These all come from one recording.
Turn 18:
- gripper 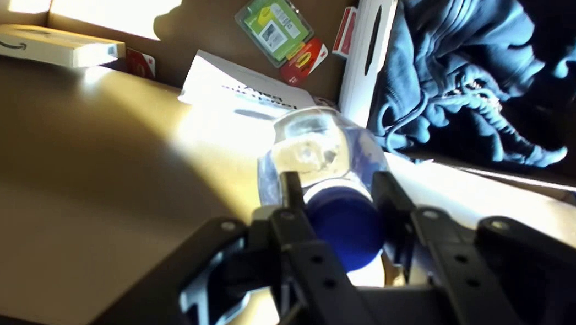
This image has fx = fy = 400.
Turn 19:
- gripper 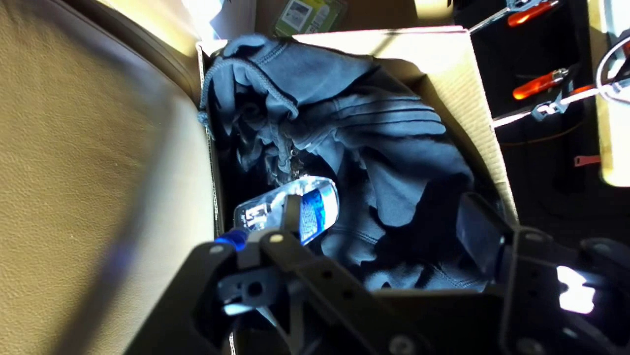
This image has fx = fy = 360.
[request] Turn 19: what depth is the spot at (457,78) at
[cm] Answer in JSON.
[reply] {"result_cm": 46.3}
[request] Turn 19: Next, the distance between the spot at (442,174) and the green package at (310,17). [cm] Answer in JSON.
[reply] {"result_cm": 37.1}
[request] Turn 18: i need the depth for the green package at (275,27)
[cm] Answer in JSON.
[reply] {"result_cm": 73.8}
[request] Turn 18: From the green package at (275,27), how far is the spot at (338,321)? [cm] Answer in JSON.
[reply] {"result_cm": 71.7}
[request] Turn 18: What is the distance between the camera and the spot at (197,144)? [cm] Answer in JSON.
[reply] {"result_cm": 49.2}
